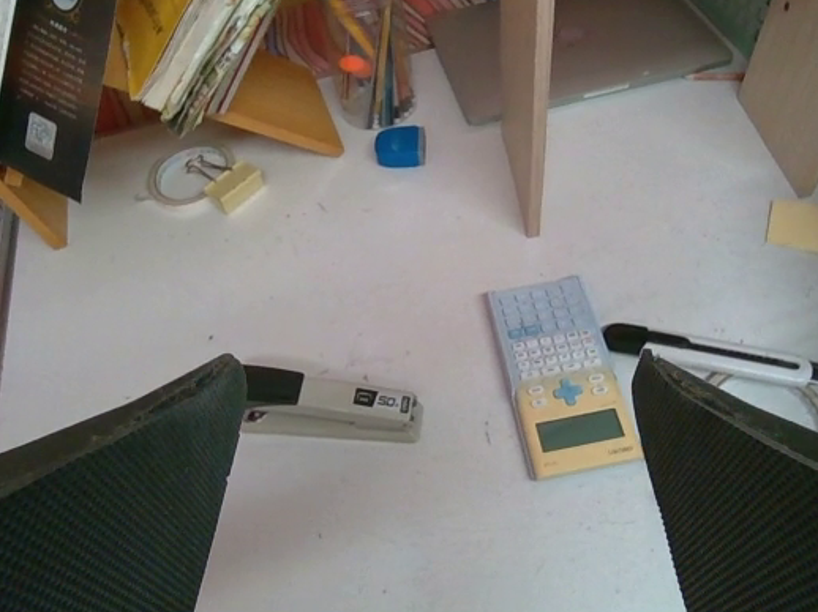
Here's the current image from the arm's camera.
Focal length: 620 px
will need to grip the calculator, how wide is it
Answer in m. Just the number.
0.079
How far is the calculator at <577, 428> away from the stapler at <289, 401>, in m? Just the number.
0.206
